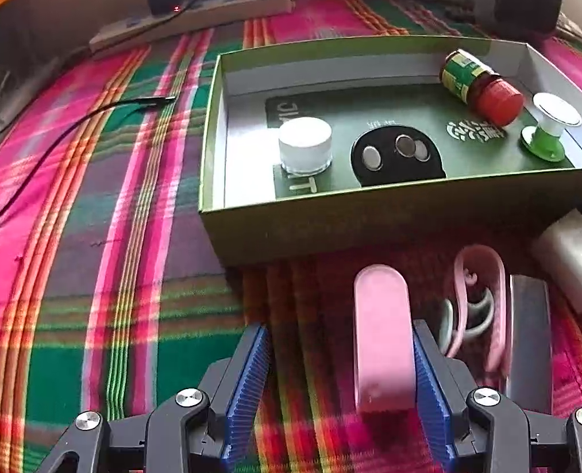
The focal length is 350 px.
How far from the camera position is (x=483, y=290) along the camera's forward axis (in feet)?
0.389

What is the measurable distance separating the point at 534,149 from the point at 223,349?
20.2 centimetres

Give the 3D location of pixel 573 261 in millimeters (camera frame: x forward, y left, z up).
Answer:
(111, -115, -11)

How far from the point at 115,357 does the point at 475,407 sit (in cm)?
13.2

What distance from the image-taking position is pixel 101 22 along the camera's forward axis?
1.338 ft

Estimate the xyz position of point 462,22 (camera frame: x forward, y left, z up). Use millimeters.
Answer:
(340, -202, 267)

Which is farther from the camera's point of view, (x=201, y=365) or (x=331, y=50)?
(x=331, y=50)

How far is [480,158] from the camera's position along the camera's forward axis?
0.175 meters

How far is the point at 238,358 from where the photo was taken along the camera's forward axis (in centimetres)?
9.6

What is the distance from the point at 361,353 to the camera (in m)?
0.101

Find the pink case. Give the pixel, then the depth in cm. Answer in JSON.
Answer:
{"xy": [384, 341], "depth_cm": 10.2}

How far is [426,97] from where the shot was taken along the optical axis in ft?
0.704

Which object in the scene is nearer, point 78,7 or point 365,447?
point 365,447

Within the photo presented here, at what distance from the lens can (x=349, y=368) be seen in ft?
0.390

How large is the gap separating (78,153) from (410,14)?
1.252ft

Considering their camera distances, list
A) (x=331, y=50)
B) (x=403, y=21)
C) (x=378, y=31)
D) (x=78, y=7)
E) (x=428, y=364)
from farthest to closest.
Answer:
(x=78, y=7)
(x=403, y=21)
(x=378, y=31)
(x=331, y=50)
(x=428, y=364)

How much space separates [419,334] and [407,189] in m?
0.051

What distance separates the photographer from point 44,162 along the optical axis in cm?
22.3
